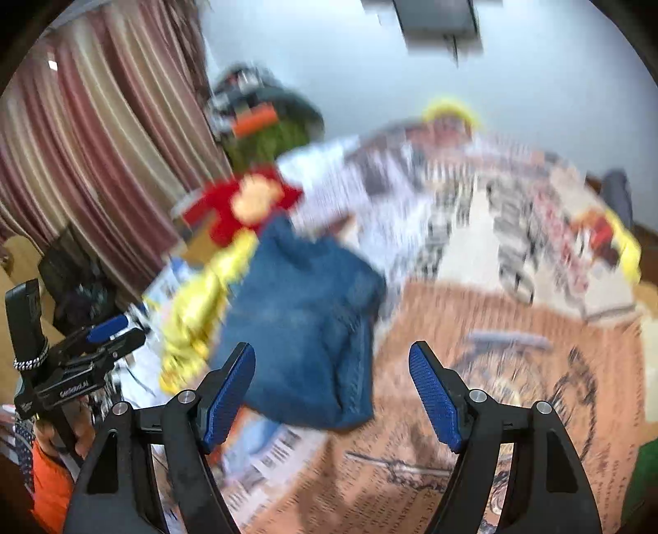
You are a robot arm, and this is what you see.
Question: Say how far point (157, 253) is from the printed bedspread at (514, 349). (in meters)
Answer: ~1.845 m.

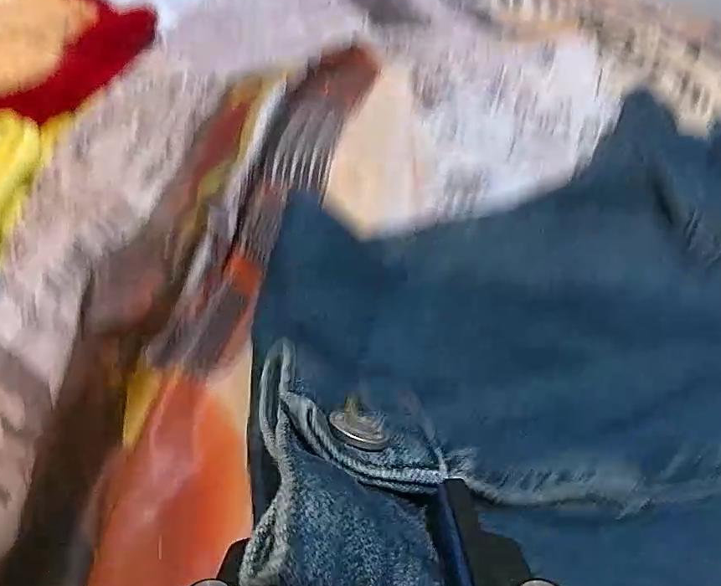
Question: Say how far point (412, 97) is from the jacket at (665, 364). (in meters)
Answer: ~0.215 m.

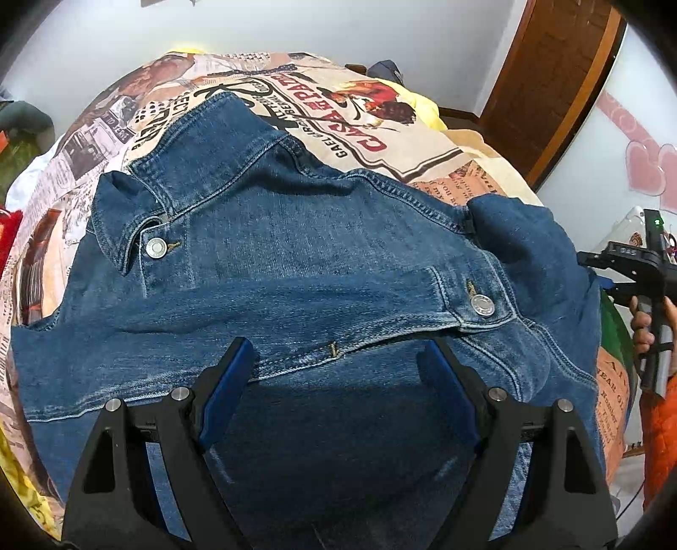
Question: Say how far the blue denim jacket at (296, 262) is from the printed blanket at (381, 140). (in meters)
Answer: ~0.203 m.

